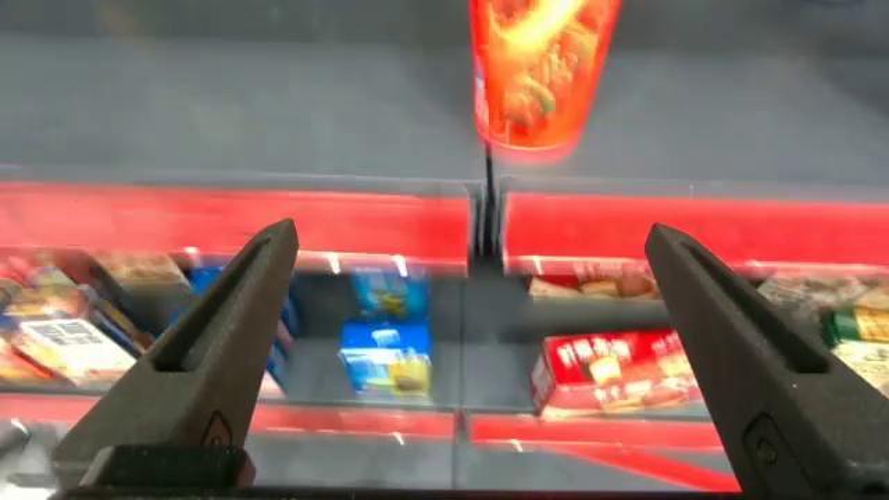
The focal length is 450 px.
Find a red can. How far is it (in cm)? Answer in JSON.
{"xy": [541, 70], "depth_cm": 21.8}
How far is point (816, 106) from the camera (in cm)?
27.4
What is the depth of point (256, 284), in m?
0.096
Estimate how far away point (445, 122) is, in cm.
27.2
